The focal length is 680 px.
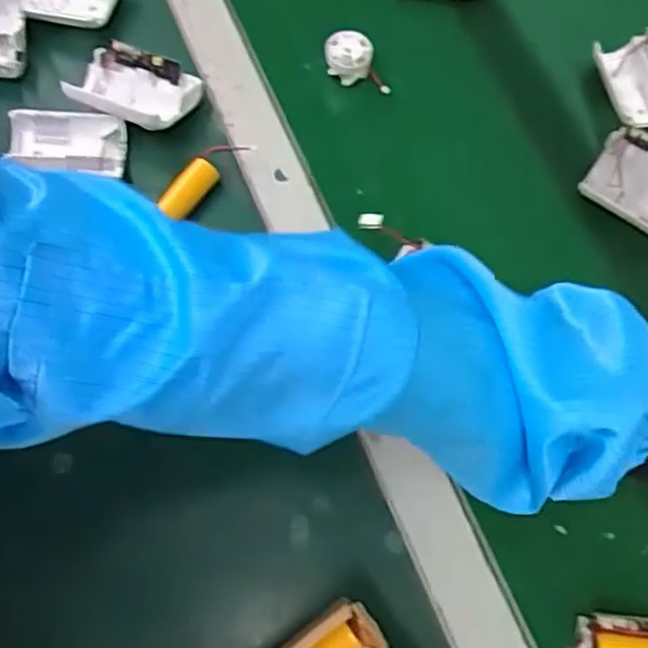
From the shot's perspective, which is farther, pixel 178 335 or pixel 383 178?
pixel 383 178

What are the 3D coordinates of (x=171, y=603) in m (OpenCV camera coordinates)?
(-0.105, 0.193, 0.482)

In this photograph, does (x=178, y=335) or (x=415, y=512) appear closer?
(x=178, y=335)

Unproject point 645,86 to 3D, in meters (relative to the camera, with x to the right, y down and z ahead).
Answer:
(0.263, -0.194, 0.542)

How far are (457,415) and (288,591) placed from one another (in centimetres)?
23.2

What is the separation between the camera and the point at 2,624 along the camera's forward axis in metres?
0.47

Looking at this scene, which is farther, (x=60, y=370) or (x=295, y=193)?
(x=295, y=193)

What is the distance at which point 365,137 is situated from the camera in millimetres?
511

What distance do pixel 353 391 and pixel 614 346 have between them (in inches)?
5.18

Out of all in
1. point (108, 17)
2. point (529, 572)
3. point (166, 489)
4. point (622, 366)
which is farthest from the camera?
point (108, 17)

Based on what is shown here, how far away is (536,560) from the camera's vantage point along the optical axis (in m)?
0.45

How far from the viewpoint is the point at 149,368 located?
10.86 inches

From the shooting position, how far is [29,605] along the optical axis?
1.560 feet

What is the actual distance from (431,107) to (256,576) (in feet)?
1.21

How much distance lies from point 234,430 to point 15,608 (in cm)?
25.6

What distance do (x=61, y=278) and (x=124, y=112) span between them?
0.27 meters

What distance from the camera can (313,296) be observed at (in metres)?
0.28

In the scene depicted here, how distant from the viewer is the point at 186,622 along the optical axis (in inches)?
18.79

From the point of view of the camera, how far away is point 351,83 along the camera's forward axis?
54.4 cm

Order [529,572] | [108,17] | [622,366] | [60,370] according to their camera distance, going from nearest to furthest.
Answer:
[60,370], [622,366], [529,572], [108,17]

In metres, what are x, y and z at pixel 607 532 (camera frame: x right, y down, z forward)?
(0.188, 0.138, 0.450)

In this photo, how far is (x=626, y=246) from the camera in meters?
0.51

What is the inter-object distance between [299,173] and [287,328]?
0.26m
